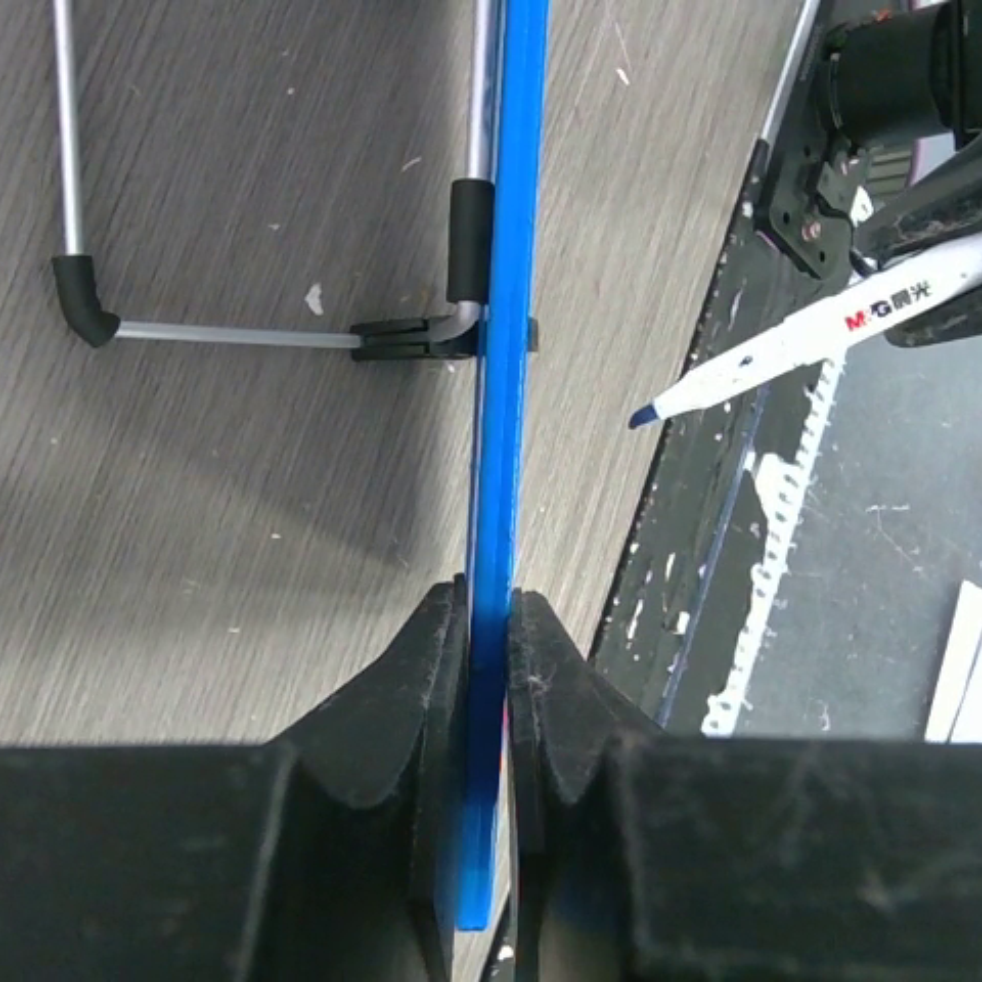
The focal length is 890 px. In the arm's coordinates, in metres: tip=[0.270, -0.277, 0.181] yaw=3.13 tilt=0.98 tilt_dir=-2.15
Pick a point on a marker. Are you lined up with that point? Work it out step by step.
Marker: at (980, 256)
Going straight down, the gripper lands at: (156, 513)
Gap right in the image ≈ 0.069 m
Gap up in the image ≈ 0.059 m
Image right, in the arm's axes = (cos(yaw), sin(yaw)) = (cos(3.13), sin(3.13)) = (-1.000, 0.012)
Image up, in the arm's axes = (-sin(yaw), cos(yaw)) = (-0.012, -1.000)
Move = gap right · image right + gap up · image up = 0.069 · (-1.000, 0.012) + 0.059 · (-0.012, -1.000) = (-0.070, -0.058) m
Goal = tip + move = (0.270, -0.277) + (-0.070, -0.058) = (0.200, -0.335) m
Distance to move = √((-0.070)² + (-0.058)²) = 0.091 m
Lined up (within 0.02 m)? 0.091 ≥ 0.02, so no
